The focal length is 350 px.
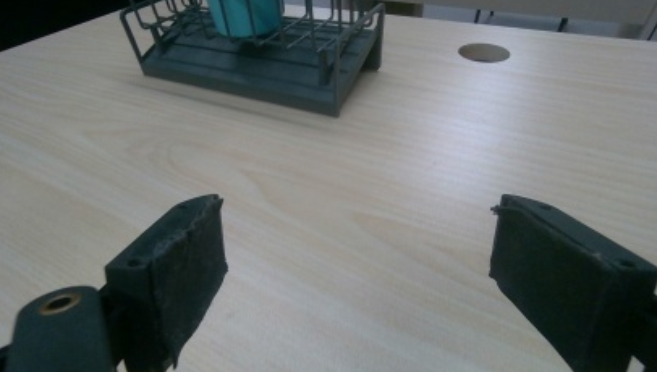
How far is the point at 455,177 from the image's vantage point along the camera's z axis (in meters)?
0.230

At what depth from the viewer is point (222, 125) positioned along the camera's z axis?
29.0 centimetres

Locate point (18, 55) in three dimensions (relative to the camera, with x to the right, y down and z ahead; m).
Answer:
(-0.385, -0.162, 0.431)

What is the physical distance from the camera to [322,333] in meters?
0.158

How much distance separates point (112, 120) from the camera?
30.7 centimetres

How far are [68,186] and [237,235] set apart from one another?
0.138 m

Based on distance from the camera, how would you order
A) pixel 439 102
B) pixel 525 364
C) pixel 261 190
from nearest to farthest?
pixel 525 364 < pixel 261 190 < pixel 439 102

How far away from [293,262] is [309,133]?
12.0 cm

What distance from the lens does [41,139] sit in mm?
290

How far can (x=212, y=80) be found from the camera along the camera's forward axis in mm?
329

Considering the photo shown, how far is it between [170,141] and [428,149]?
0.198 metres

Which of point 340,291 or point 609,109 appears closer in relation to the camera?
point 340,291

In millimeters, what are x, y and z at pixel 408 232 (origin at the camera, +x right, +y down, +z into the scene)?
(45, 26, 199)

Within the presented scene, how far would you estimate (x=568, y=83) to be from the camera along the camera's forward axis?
1.024 ft

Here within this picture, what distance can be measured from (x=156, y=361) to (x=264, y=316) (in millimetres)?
104

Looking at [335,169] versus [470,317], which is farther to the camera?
[335,169]

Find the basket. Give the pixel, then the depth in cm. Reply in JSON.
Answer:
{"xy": [258, 63], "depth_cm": 32.3}

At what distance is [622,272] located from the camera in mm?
63
